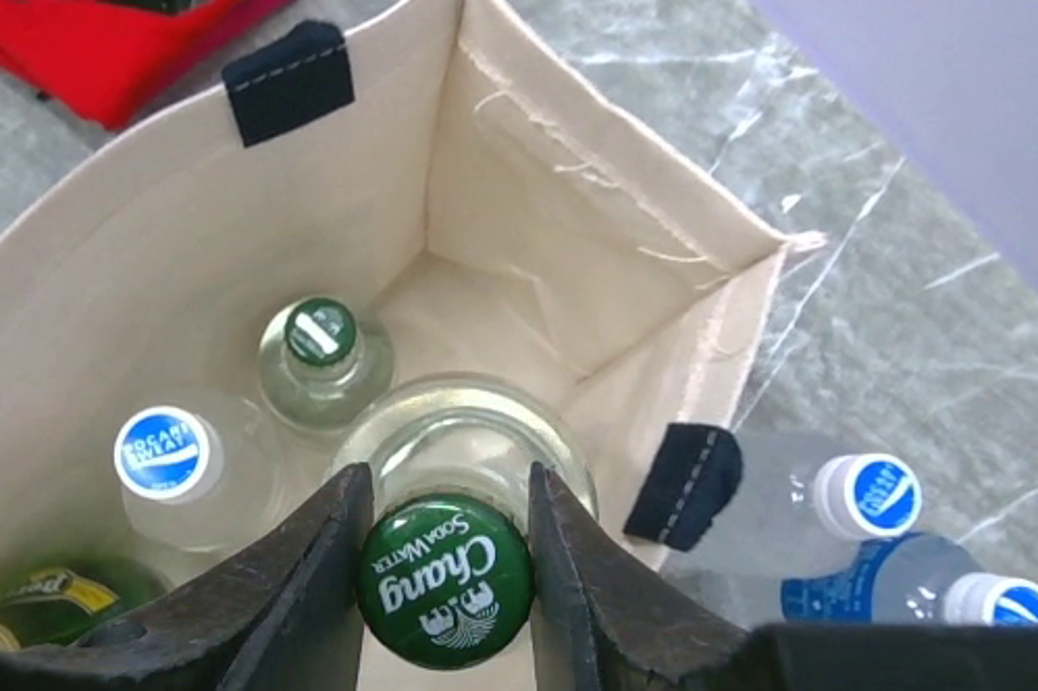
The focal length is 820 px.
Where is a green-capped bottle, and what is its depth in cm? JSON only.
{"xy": [450, 448], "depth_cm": 15.1}
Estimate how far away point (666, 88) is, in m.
0.546
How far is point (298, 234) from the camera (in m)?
0.331
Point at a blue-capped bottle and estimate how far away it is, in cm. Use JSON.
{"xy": [200, 465], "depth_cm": 25.8}
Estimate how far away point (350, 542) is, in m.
0.111
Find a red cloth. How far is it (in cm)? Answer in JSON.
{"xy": [98, 55], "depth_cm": 45.3}
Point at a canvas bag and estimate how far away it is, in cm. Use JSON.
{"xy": [529, 240], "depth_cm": 38.3}
